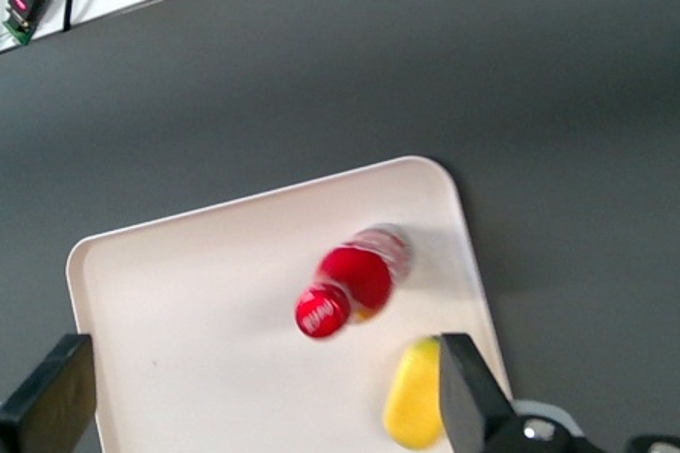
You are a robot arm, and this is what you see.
On the screen, to get to the tray located at (227, 409), which vertical direction does the bottle need to take?
(a) down
(b) up
-> (a)
Choose right or left: which way should the tray located at (227, 409) move to be centred horizontally in this photo?
(a) left
(b) right
-> (b)
The red cap located at (323, 310) remains still. In the picture, must the tray located at (227, 409) travel down or up to get to it?
(a) up
(b) down
-> (a)
Across the image, toward the bottle, which way does the tray located at (227, 409) need to go? Left or right?
(a) left
(b) right
-> (b)
which direction in depth does the red cap located at (323, 310) travel to get to the tray located at (227, 409): farther from the camera or closer to it?
(a) farther
(b) closer
-> (a)
Is the red cap located at (323, 310) narrow enough for a 5 centimeters grip?
(a) Yes
(b) No
-> (a)
